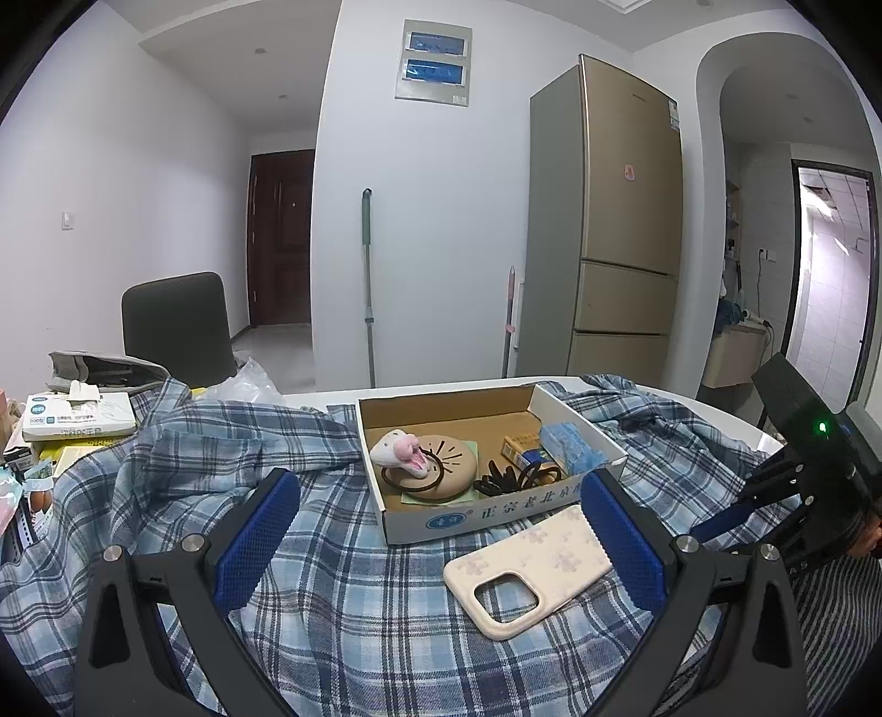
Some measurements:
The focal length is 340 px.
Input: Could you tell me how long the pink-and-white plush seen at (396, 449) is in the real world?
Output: Roughly 0.049 m
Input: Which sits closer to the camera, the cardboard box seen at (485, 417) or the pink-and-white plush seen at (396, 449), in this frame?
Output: The pink-and-white plush
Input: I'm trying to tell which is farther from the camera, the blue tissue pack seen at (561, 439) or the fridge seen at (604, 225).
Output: The fridge
